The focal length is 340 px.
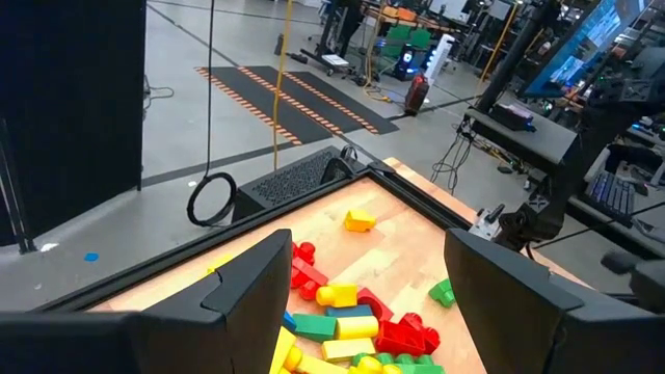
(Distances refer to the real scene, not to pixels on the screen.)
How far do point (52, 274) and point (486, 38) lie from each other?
4.90 meters

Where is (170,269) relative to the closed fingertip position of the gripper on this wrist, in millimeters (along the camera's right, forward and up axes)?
(-242, 362, -92)

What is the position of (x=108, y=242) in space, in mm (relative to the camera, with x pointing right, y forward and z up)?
(-949, 1398, -218)

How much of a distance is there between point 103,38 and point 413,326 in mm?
1373

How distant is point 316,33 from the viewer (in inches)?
200.41

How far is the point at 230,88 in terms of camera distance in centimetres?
298.0

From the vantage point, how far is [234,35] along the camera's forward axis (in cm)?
425.5

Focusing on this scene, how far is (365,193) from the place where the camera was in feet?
2.65

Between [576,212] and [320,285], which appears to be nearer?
[320,285]

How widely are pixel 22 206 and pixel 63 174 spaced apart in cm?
16.9

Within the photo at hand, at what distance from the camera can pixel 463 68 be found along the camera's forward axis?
496.2 cm

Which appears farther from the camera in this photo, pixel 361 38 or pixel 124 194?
pixel 361 38

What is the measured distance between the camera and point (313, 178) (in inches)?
50.11

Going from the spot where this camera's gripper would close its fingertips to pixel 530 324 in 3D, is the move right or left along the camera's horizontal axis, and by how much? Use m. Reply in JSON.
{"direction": "right", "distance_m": 0.028}

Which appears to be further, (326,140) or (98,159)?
(326,140)

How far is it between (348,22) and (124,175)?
3.47 m

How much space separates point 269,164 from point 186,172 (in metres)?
0.53

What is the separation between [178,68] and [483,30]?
370.9 centimetres

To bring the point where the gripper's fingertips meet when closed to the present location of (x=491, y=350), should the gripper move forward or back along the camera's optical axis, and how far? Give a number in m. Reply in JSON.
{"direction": "back", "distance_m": 0.030}

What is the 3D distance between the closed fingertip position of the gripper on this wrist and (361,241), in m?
0.56

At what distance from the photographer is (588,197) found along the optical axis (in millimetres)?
1076

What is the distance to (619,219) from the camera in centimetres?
103.6

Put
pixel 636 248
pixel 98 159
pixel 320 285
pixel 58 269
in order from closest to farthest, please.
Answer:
pixel 320 285, pixel 636 248, pixel 58 269, pixel 98 159

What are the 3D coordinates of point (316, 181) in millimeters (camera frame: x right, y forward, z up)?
(-70, 1263, 35)

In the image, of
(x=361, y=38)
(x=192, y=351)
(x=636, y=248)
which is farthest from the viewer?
(x=361, y=38)

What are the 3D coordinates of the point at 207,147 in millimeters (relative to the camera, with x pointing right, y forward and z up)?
(-828, 2174, 282)

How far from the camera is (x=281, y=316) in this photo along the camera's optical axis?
0.317ft
